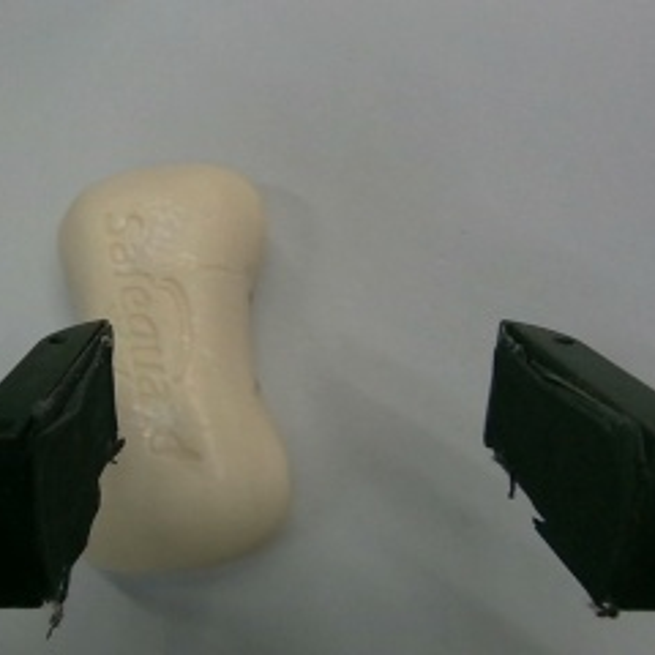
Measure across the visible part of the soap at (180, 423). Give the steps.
True span ≈ 9.0 cm
Edge pixels: (157, 167), (193, 567)
Apparent span = √((193 - 157)² + (567 - 167)²) = 402 px
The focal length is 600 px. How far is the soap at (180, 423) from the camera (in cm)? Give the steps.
Depth = focal length · true span / apparent span = 600 · 9.0 / 402 = 13.4 cm
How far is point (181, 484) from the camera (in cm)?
11.6
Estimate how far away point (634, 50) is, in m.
0.169
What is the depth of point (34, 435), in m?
0.067
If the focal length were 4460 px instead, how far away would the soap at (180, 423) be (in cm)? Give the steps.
Depth = focal length · true span / apparent span = 4460 · 9.0 / 402 = 99.9 cm
